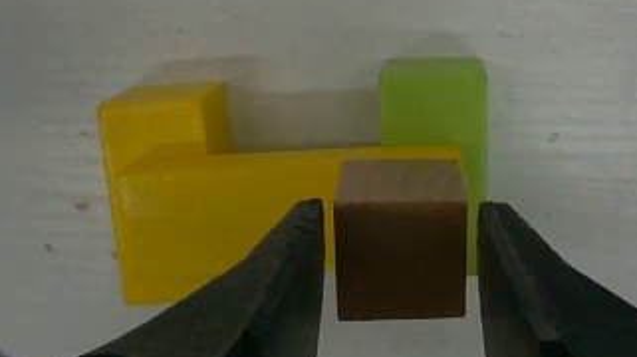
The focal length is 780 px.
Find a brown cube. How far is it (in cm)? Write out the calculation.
Pixel: (401, 256)
Endpoints: (400, 161), (400, 318)
Span in pixels = 318 - 161 = 157 px
Real span ~ 3.1 cm
Depth = focal length * real span / span in pixels = 780 * 3.1 / 157 = 15.4 cm
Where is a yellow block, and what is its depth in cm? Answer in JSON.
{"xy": [209, 191], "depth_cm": 17.1}
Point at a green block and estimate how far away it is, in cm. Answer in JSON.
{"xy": [433, 102], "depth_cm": 17.6}
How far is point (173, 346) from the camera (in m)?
0.08
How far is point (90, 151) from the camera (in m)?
0.20
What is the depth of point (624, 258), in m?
0.21
